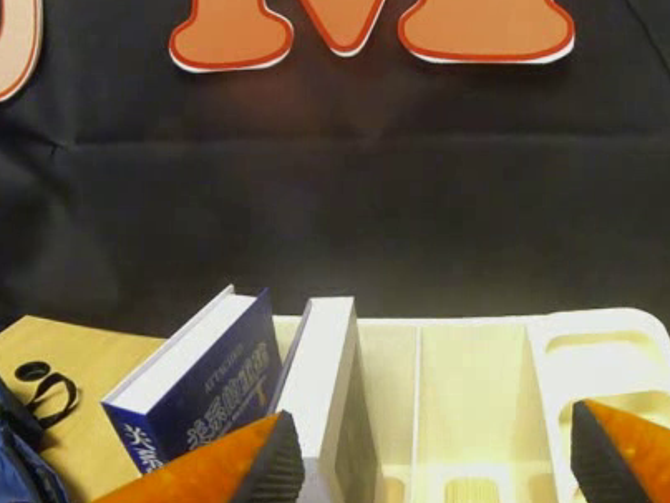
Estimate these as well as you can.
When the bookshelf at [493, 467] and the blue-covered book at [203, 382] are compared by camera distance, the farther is the bookshelf.
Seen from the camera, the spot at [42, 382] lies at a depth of 575 mm.
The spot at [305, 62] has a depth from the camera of 444 mm.
